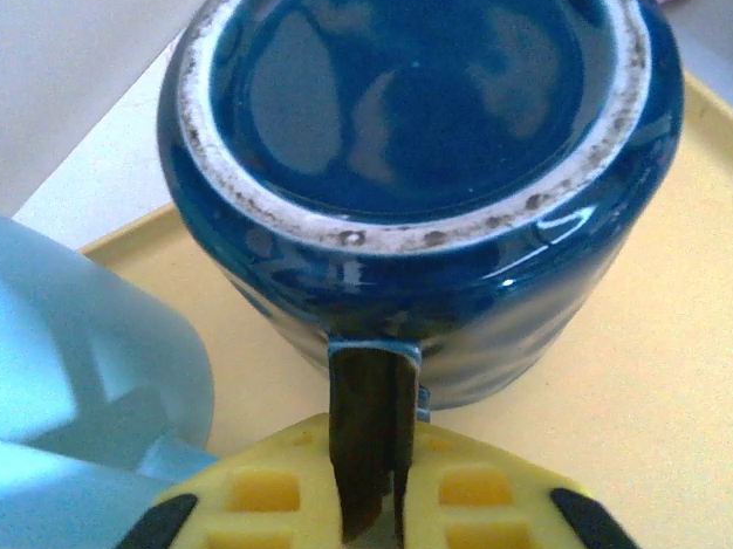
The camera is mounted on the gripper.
1. Can you see whether the spot at pixel (706, 77) or the spot at pixel (298, 395) is farther from the camera?
spot at pixel (706, 77)
2. In the actual world, the spot at pixel (528, 451) is how far from the spot at pixel (706, 77) (centimetres)? A rough figure will do. Just the number.
15
3. What's the distance from my viewpoint to the spot at pixel (76, 97) (centimetres)? A rough figure will do. Just the number.
21
4. What distance is the spot at pixel (528, 451) from the camera at (centimetres)? A rough figure will do. Just the number.
12
5. Next: the spot at pixel (132, 123) or the spot at pixel (206, 280), which is closer to the camera?
spot at pixel (206, 280)
6. How far away from the viewer does the spot at pixel (505, 155) sit (centimetres)? A rough figure will do. Just the number.
6
7. The spot at pixel (132, 123) is how far from the spot at pixel (206, 280) (centimetres)? A rough figure will do. Just the number.
9
